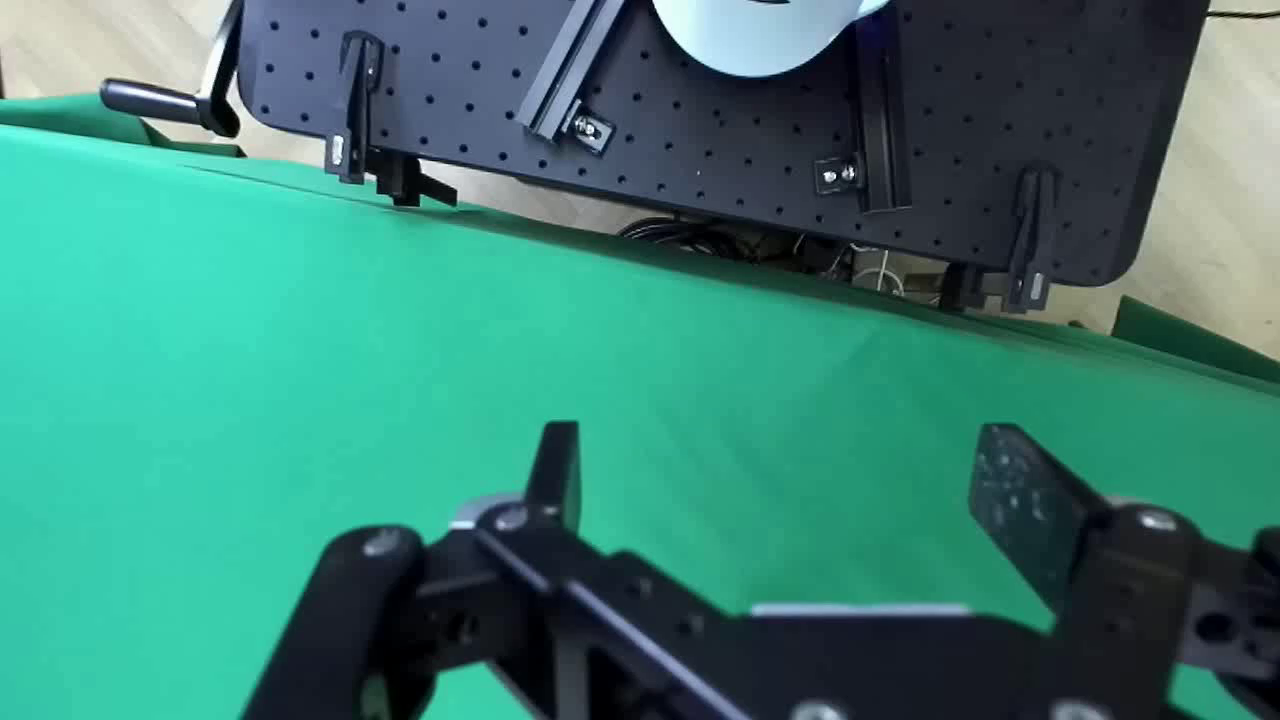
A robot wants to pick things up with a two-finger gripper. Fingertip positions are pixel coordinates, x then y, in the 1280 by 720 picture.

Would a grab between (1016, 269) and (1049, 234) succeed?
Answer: No

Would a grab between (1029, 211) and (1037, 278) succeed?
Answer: No

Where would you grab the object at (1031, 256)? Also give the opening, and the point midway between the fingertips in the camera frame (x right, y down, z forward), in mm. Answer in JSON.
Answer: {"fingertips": [[1010, 249], [1056, 254]], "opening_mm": 34, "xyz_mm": [289, -83, 545]}

